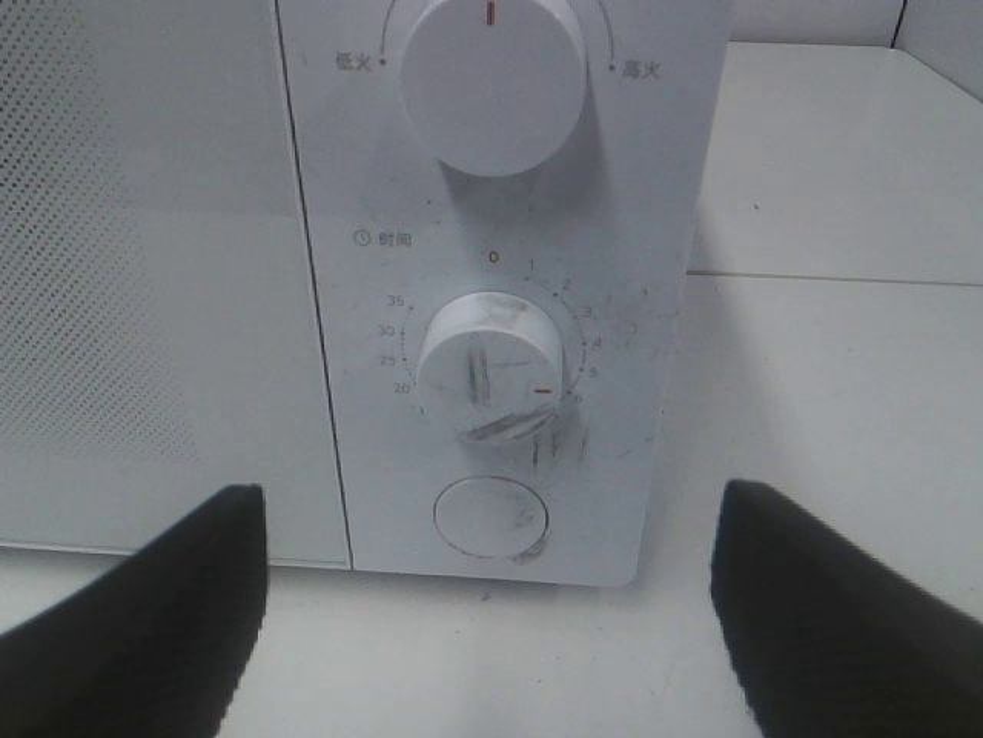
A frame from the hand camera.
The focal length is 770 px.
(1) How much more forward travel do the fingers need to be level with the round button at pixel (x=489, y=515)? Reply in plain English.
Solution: The along-axis distance from the fingertips to the round button at pixel (x=489, y=515) works out to 0.102 m.
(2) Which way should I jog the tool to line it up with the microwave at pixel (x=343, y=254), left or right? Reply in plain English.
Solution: With respect to the fingers, the microwave is located on the left.
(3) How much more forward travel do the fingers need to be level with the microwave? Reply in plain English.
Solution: Measured along the approach axis, the fingertips are short of the microwave by 0.087 m.
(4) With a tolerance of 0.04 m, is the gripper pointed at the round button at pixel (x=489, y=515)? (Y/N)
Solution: N
